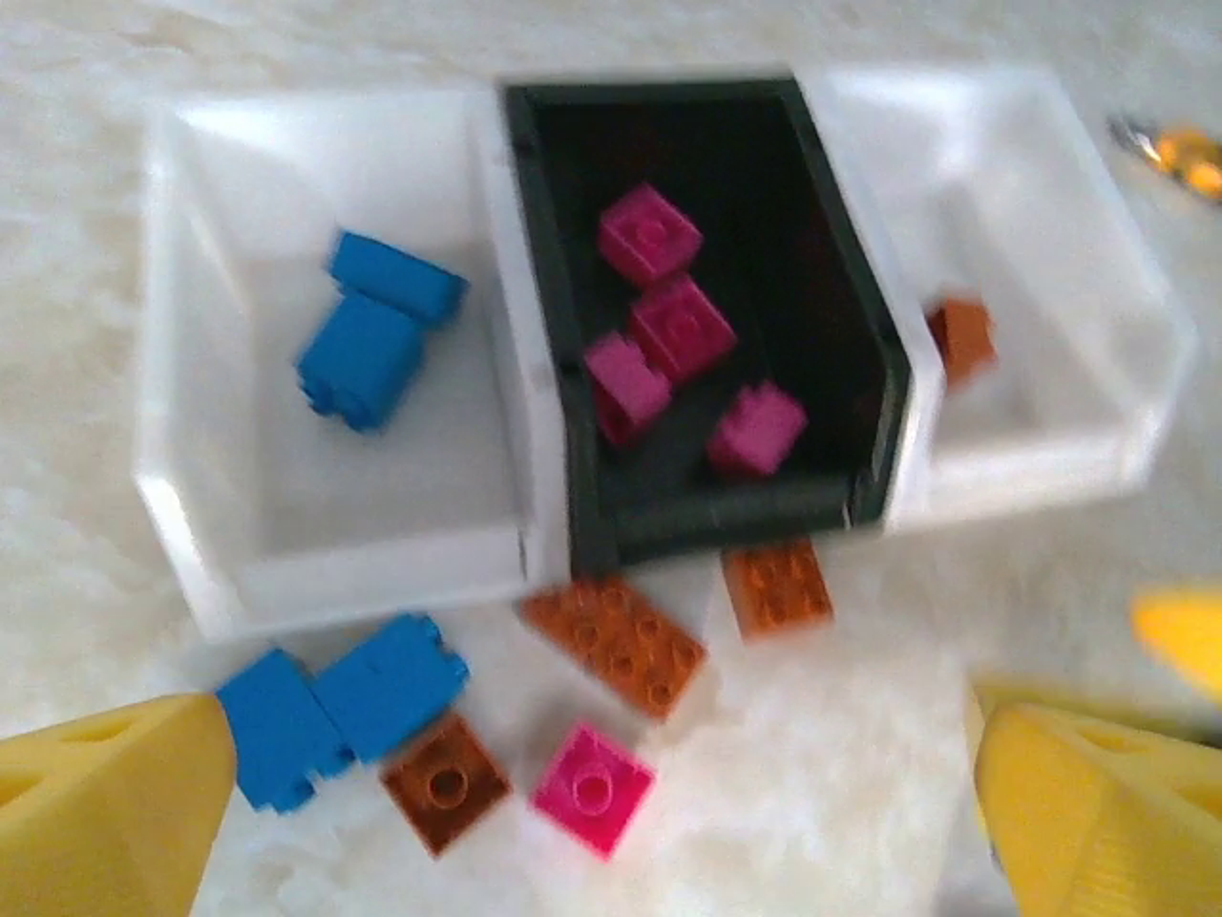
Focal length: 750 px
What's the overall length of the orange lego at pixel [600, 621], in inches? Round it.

2 in

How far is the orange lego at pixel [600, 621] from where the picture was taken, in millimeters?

269 mm

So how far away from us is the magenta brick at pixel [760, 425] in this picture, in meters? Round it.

0.29 m

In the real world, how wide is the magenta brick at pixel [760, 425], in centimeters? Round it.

3 cm

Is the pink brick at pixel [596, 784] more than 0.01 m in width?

Yes

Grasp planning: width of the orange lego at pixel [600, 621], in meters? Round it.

0.03 m

